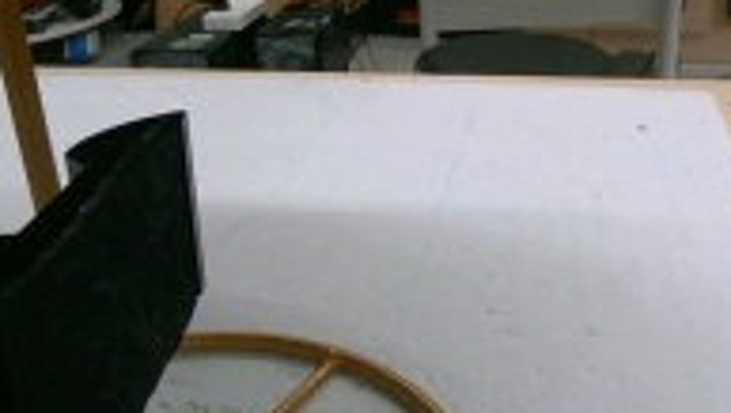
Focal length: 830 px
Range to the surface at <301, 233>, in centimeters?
approx. 33.2 centimeters

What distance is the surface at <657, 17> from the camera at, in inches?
approx. 76.1 inches

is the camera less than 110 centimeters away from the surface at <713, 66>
no

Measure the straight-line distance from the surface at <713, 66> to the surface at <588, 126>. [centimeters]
approx. 234.6 centimeters

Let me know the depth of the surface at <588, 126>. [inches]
approx. 16.0 inches

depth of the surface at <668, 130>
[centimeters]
approx. 39.6 centimeters

